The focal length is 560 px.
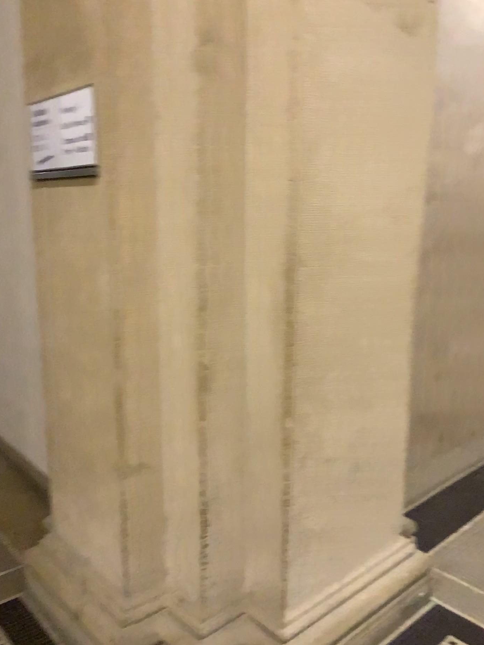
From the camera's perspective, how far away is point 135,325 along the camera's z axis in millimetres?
1670

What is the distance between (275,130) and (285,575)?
51.9 inches

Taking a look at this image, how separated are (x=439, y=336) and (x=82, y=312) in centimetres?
188

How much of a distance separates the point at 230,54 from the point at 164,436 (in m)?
1.13

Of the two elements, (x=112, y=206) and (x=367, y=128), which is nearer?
(x=112, y=206)

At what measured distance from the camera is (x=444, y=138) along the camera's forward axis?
2.60 meters

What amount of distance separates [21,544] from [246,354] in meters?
1.61

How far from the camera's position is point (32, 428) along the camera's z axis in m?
3.00

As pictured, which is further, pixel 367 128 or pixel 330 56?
pixel 367 128

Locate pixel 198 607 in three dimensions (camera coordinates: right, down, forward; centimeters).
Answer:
(-14, 90, 176)

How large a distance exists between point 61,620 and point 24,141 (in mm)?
2106

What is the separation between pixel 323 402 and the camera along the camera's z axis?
1.72m

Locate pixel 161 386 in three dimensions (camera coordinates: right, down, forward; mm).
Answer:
(-249, 199, 1752)

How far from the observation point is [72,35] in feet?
5.18

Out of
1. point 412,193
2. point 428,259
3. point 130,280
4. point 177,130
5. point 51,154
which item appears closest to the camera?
point 177,130

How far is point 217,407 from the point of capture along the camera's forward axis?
5.54ft

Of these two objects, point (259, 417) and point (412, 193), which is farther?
point (412, 193)

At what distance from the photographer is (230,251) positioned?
1624mm

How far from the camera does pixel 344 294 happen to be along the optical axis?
172cm

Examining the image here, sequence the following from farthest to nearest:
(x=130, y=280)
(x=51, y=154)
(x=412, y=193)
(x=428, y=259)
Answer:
(x=428, y=259) → (x=412, y=193) → (x=51, y=154) → (x=130, y=280)

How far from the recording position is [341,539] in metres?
1.91

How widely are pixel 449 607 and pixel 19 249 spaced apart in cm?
246

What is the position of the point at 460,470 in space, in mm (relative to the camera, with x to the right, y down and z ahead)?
(1249, 849, 3205)
